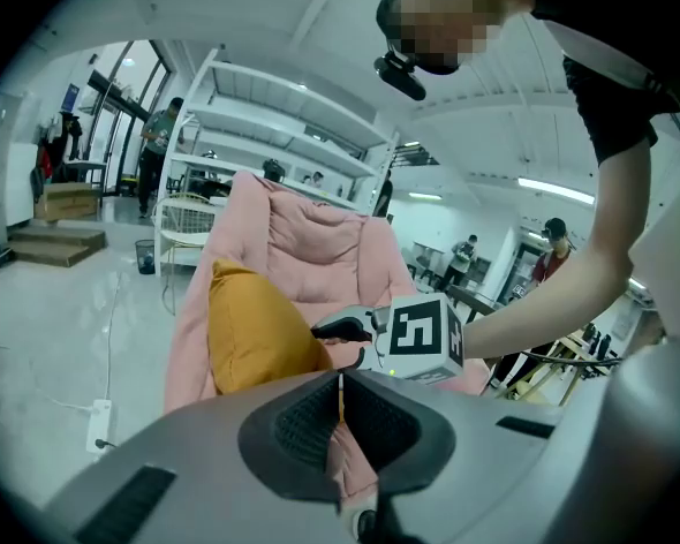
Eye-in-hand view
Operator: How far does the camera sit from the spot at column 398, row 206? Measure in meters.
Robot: Approx. 5.785 m
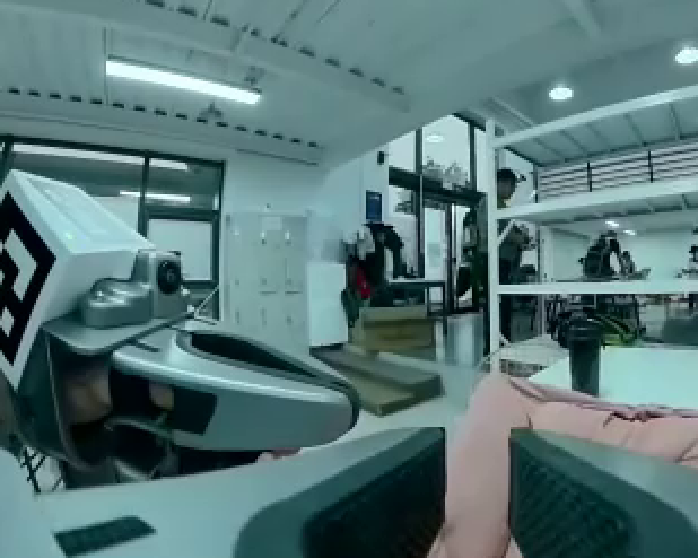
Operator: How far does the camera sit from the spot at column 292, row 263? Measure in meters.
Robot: Approx. 4.333 m
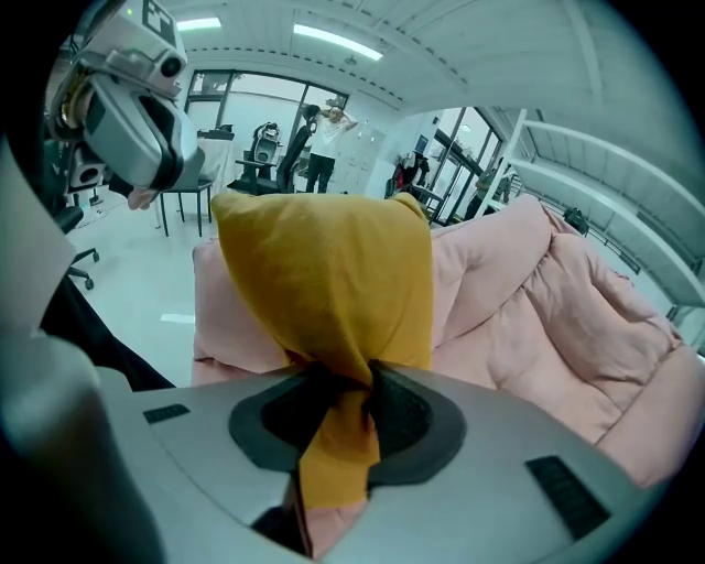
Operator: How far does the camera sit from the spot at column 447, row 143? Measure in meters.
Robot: Approx. 3.804 m
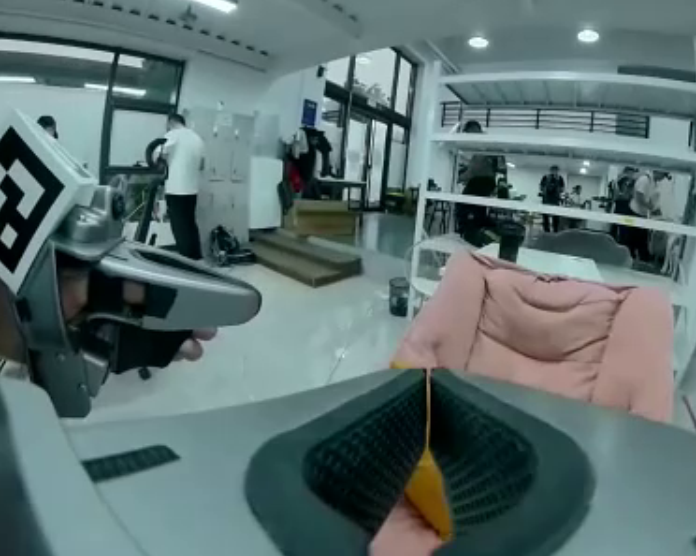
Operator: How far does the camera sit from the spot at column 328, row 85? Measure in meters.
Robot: Approx. 4.892 m
